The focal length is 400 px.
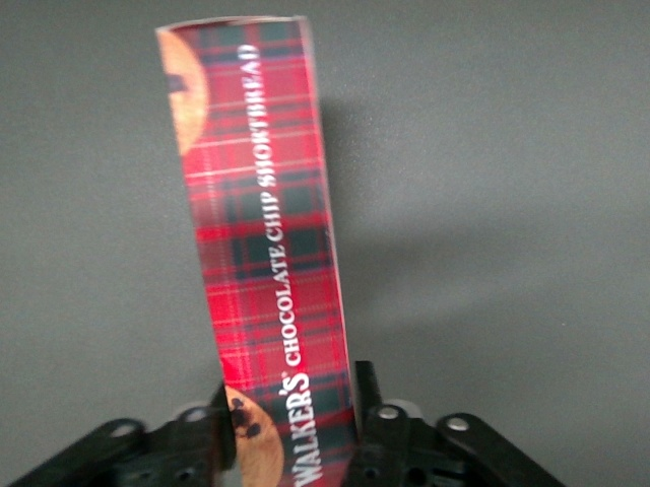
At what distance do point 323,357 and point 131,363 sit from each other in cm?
15.0

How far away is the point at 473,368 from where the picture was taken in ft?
0.68

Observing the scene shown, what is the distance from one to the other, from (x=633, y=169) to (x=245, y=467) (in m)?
0.22

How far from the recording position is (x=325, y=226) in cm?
11.4

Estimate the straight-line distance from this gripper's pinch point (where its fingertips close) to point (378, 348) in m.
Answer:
0.06

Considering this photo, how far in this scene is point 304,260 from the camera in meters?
0.11

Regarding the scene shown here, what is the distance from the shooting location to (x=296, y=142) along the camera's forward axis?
109mm

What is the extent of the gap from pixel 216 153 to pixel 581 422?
22.7 centimetres

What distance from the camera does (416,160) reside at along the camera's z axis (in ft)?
0.65

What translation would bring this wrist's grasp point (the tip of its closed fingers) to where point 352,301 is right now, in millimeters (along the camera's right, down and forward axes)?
(25, -24, 45)

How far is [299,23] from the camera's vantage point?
11.0 cm

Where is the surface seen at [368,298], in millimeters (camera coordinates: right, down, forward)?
(21, 26, 208)

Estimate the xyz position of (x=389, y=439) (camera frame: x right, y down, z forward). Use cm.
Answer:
(1.6, 4.8, 9.9)

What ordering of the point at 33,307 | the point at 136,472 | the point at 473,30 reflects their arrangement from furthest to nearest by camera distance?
the point at 33,307, the point at 473,30, the point at 136,472

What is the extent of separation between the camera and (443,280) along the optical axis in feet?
0.67

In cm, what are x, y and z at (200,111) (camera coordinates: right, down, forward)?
(-3.6, -3.9, 11.0)

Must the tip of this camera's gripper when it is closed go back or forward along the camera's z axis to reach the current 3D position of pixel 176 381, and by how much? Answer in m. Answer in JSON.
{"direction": "forward", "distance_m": 0.055}

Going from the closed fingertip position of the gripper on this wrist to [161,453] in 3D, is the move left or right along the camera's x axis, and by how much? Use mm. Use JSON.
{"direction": "left", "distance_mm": 31}

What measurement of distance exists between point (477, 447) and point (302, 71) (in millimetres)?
111

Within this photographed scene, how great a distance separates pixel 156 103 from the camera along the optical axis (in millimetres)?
203

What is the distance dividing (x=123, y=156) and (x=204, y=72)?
12.2 centimetres

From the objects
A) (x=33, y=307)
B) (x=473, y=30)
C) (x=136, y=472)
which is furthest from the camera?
(x=33, y=307)

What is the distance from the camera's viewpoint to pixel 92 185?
0.686 feet

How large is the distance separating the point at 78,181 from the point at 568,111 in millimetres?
254

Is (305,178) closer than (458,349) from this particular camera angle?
Yes

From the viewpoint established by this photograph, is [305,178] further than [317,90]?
No
